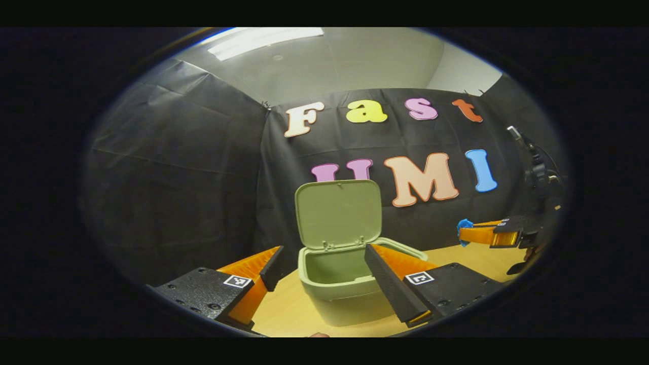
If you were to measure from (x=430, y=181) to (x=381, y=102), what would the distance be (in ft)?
2.10

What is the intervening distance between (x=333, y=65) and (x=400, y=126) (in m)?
1.68

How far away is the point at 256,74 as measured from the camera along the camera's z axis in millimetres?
1564

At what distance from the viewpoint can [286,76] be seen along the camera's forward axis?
1.69m

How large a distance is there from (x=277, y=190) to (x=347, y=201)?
0.67 meters

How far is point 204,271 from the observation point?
66 mm

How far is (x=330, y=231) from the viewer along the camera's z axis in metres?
0.34

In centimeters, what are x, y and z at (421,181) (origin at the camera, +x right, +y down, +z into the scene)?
(47.3, -1.6, 68.3)

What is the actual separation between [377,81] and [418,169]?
6.352ft

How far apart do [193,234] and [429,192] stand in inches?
44.15

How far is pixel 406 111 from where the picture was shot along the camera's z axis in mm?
793

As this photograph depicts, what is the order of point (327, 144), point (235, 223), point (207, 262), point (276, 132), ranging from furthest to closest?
1. point (276, 132)
2. point (327, 144)
3. point (235, 223)
4. point (207, 262)

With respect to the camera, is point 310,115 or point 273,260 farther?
point 310,115

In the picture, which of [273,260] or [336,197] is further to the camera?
[336,197]

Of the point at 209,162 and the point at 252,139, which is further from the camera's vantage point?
the point at 252,139

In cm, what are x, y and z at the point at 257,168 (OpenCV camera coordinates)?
(-43.0, -11.6, 95.2)

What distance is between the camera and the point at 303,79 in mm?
1780

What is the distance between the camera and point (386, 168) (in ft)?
2.46

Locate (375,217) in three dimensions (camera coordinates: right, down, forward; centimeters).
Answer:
(12.0, 8.9, 35.6)

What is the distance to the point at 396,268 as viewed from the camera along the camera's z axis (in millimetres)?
91

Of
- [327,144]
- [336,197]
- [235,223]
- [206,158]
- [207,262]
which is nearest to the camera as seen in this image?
[336,197]

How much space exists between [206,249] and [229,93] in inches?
40.86

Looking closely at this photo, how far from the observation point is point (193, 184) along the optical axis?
54.2 cm
